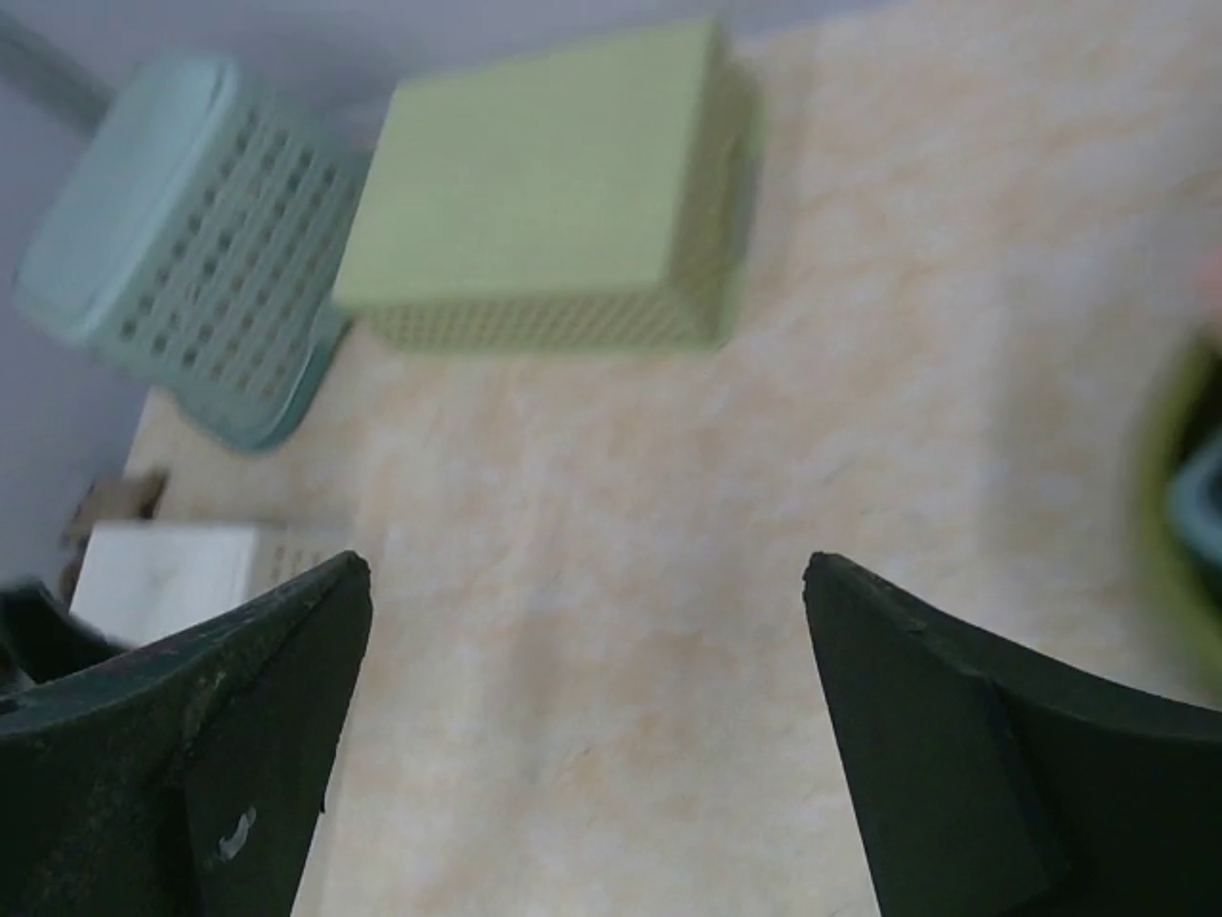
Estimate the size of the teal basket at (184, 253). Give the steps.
True size ≈ 23.8 cm
Edge pixels: (135, 376), (303, 109)
Apparent size = √((303 - 135)² + (376 - 109)²) = 315 px
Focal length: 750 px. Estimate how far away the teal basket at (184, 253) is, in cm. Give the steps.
Distance from the camera = focal length · true size / apparent size = 750 · 23.8 / 315 = 56.7 cm
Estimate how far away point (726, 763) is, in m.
0.411
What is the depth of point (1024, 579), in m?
0.375
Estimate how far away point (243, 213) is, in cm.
55.1
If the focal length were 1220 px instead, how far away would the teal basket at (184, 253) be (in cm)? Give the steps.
Distance from the camera = focal length · true size / apparent size = 1220 · 23.8 / 315 = 92.2 cm
